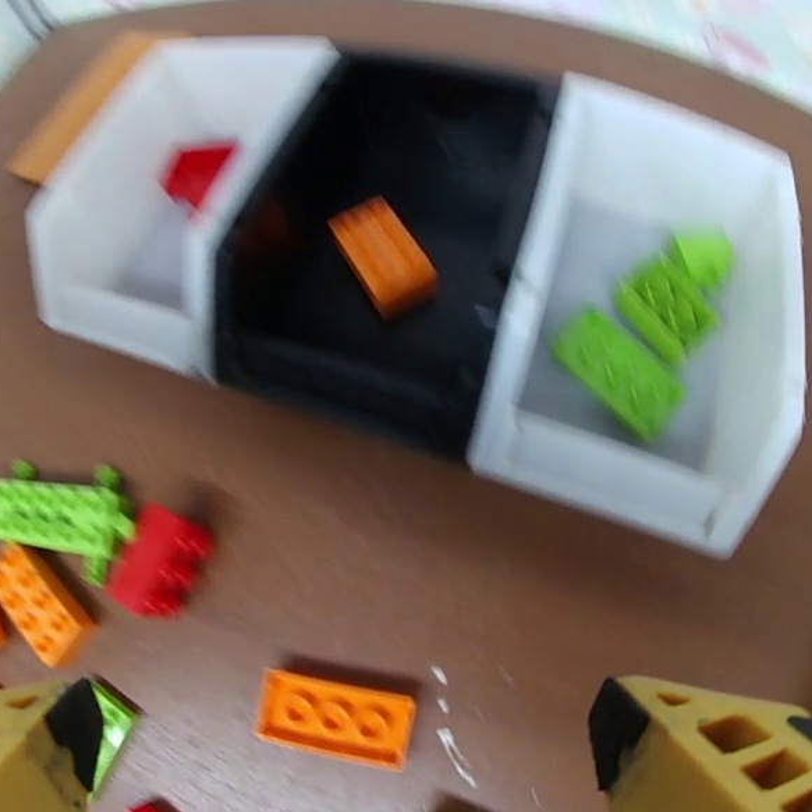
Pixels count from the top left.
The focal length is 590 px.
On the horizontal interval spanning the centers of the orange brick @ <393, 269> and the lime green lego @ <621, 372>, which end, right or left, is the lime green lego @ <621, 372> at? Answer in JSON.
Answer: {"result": "right"}
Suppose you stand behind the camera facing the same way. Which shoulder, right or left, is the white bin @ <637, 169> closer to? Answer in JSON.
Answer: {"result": "right"}
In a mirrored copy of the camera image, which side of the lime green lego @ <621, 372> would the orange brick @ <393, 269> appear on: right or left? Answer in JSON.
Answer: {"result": "right"}
